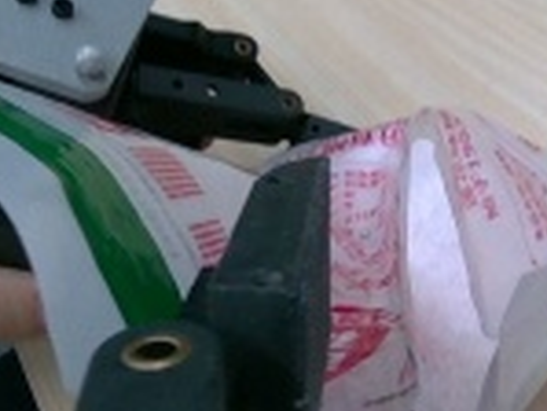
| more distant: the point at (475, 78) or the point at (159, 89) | The point at (475, 78) |
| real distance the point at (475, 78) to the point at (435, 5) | 5 centimetres |
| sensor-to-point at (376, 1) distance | 33 centimetres |
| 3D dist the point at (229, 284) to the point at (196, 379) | 1 centimetre |
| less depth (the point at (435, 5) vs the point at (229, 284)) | The point at (229, 284) |
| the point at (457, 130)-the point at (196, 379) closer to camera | The point at (196, 379) |
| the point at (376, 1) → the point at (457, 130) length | 16 centimetres |
